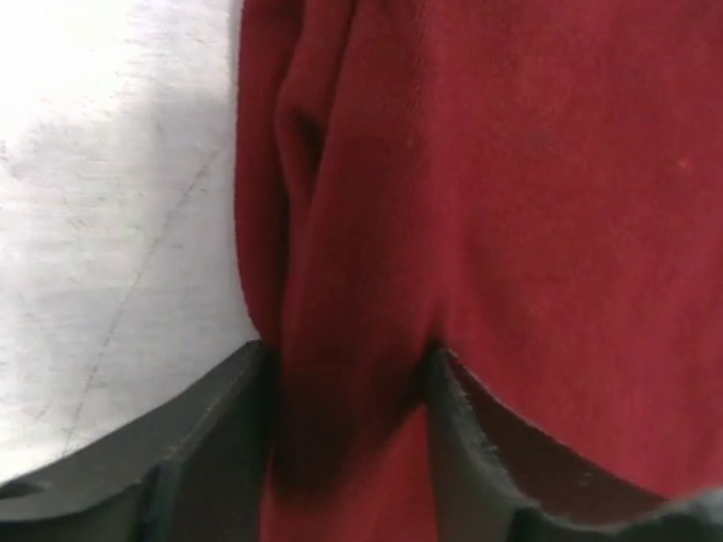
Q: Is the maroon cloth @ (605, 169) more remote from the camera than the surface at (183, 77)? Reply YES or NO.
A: YES
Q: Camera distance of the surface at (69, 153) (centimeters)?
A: 11.8
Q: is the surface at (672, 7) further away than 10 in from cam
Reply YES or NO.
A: NO
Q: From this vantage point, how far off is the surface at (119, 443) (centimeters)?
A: 9.0
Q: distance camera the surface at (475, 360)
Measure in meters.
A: 0.155
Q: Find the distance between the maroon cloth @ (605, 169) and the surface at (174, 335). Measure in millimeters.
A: 99
